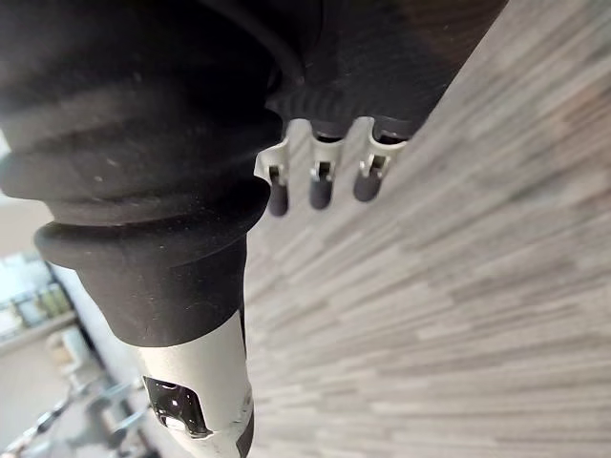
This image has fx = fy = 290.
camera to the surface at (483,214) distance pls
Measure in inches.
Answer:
20.2 inches.
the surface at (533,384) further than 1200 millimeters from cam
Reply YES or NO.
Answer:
NO
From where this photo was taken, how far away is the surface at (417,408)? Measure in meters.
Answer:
Roughly 0.764 meters.
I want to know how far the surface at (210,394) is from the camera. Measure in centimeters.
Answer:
The surface at (210,394) sits about 7.2 centimeters away.
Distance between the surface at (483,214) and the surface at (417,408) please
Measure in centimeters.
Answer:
It's about 55.6 centimeters.
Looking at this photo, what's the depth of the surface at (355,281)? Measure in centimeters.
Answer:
Its depth is about 76.2 centimeters.
